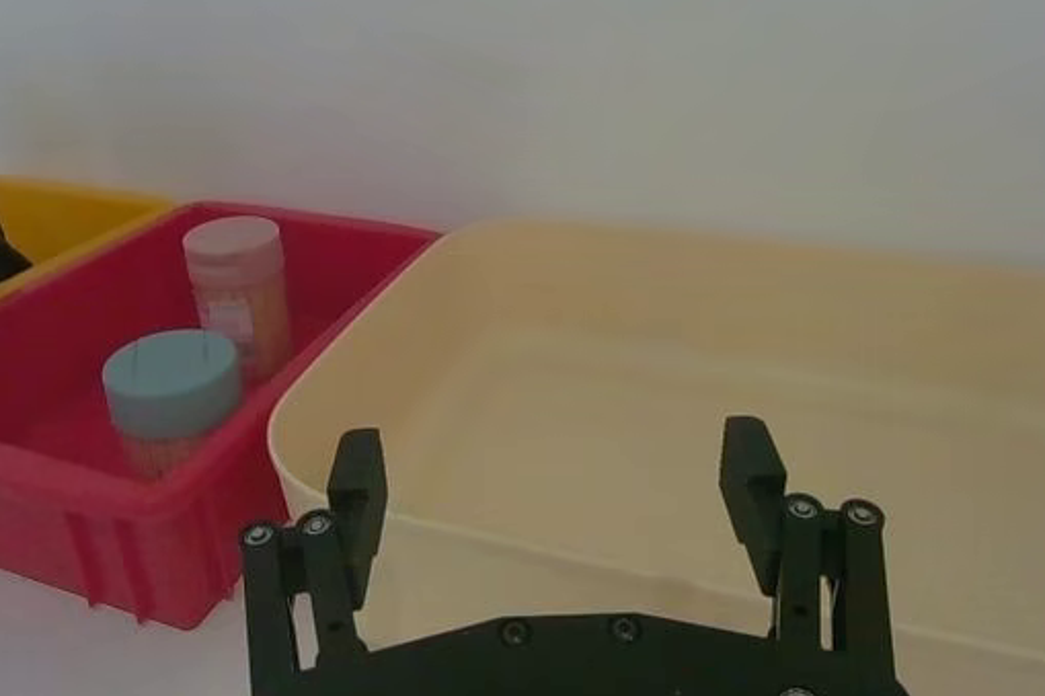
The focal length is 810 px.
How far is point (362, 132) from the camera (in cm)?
48.2
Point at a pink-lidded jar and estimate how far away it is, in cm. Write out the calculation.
Pixel: (233, 253)
Endpoints: (198, 308), (284, 291)
Size in pixels = √((284 − 198)² + (308 − 291)²) = 88 px
True size ≈ 4.5 cm
Depth = focal length × true size ÷ size in pixels = 810 × 4.5 ÷ 88 = 41.4 cm
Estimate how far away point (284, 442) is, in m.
0.29
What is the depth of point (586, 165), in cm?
45.4
